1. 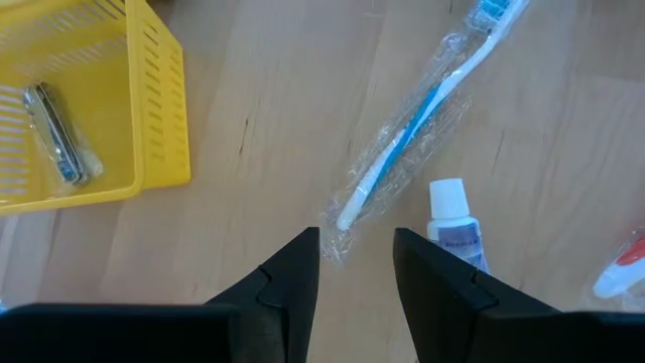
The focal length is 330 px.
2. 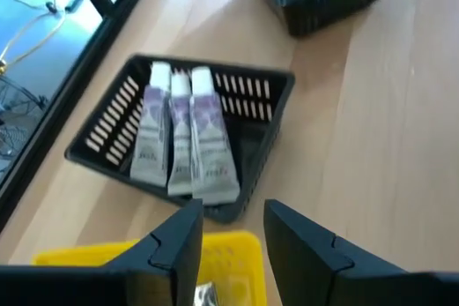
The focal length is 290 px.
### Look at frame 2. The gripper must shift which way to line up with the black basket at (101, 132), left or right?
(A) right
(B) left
(B) left

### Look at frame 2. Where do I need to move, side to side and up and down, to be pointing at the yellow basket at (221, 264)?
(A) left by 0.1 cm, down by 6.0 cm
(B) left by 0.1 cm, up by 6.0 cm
(A) left by 0.1 cm, down by 6.0 cm

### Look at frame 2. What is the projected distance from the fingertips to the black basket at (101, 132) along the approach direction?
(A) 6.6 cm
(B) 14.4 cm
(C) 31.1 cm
(B) 14.4 cm

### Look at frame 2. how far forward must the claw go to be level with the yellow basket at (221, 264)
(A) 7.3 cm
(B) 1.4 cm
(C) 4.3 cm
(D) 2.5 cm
(C) 4.3 cm

